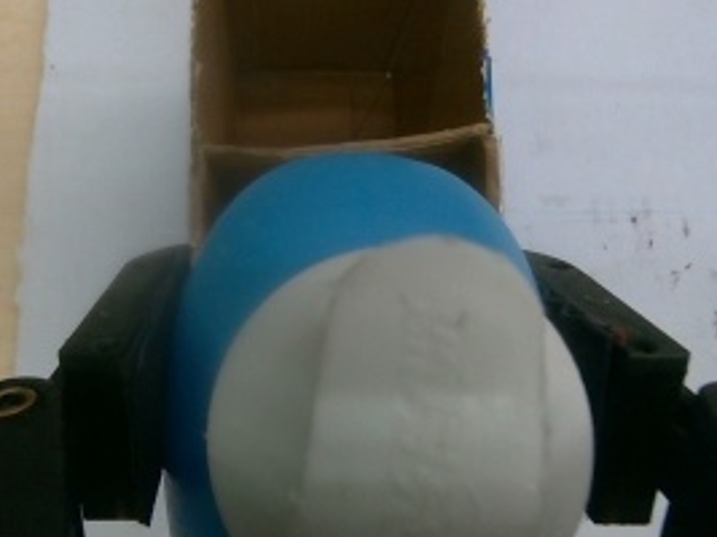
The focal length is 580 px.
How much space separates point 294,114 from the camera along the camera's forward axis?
0.350m

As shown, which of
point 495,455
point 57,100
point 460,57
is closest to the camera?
point 495,455

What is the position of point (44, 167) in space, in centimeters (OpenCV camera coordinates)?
(-19.7, -6.3, 34.2)

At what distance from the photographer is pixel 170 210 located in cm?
34.7

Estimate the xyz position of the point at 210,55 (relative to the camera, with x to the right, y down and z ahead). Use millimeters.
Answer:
(-58, -83, 220)

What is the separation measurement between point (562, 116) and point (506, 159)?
0.150 ft

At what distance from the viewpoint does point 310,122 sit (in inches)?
13.81

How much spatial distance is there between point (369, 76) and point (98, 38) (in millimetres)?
175

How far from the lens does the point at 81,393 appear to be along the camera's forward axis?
0.222ft

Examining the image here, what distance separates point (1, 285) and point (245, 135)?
0.595 feet

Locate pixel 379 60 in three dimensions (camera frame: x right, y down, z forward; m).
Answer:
(0.012, -0.122, 0.342)

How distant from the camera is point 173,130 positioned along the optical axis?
1.152 feet

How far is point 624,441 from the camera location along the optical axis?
0.261ft

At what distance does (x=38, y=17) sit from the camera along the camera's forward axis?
1.172 ft

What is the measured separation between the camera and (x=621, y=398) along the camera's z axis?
0.078 meters

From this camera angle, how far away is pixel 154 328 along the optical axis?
77mm

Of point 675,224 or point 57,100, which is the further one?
point 675,224

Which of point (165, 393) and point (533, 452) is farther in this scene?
point (165, 393)

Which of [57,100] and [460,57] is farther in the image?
[57,100]

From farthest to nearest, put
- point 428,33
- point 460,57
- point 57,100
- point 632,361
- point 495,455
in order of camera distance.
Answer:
point 57,100 → point 428,33 → point 460,57 → point 632,361 → point 495,455

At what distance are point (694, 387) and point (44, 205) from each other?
406 mm

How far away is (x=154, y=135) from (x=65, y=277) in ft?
0.339

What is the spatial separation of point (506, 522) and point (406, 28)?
0.947 feet
